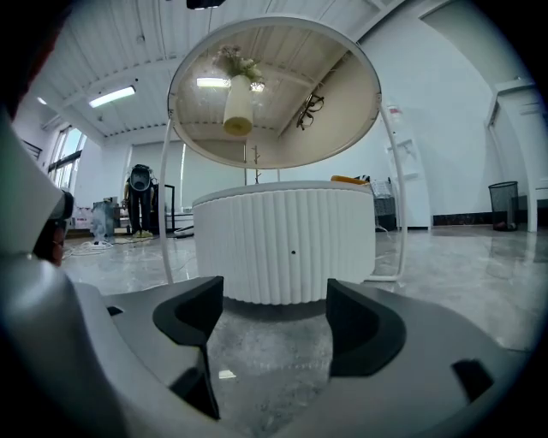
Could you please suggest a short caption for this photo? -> Gripper's view of a bright, white room
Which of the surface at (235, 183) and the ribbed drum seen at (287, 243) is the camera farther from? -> The surface at (235, 183) is more distant.
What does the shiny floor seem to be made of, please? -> It seems to be made of polished tile or stone.
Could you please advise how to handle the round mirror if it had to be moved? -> Hold it steadily by its frame and move it slowly, avoiding knocks to the reflective surface.
